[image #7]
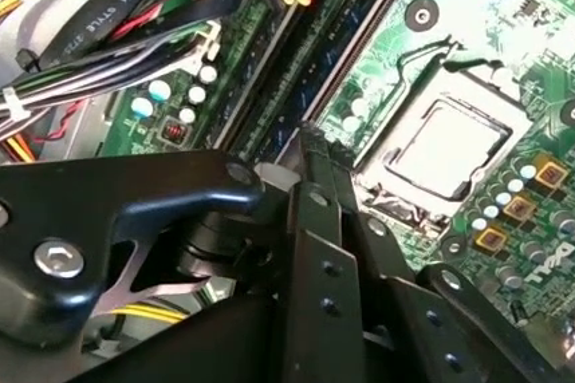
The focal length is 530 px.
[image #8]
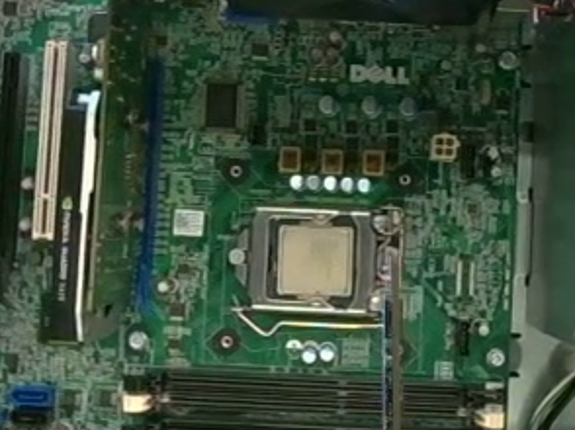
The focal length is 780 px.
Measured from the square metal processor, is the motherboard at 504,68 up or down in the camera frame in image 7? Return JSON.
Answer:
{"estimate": "up"}
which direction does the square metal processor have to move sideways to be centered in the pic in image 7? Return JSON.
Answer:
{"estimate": "left"}
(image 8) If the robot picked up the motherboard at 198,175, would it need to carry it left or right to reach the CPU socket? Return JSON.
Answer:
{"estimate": "right"}
